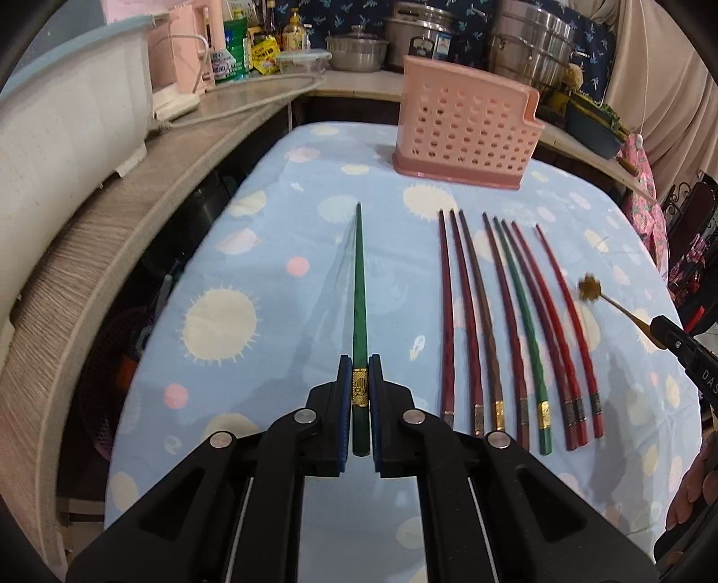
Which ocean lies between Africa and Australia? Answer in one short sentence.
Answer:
The Indian Ocean lies between Africa and Australia.
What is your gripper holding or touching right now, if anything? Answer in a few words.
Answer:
A green chopstick
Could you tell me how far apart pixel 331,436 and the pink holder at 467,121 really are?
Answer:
32.0 cm
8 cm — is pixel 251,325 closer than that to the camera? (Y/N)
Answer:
N
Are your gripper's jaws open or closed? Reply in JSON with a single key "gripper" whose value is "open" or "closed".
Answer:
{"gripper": "closed"}
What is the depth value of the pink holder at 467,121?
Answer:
25.0 cm
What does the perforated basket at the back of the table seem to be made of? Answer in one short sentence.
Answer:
It seems to be made of pink plastic.
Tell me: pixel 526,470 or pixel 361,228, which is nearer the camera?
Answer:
Pixel 526,470
